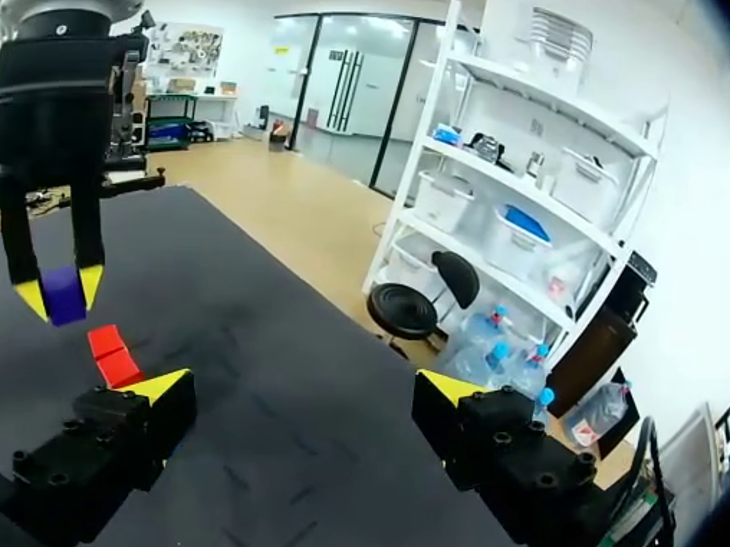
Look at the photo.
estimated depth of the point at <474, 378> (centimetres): 101.7
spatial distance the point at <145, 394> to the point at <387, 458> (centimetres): 31.8
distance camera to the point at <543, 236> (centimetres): 123.7
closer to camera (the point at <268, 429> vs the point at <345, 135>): point at <268, 429>
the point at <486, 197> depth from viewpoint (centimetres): 166.7
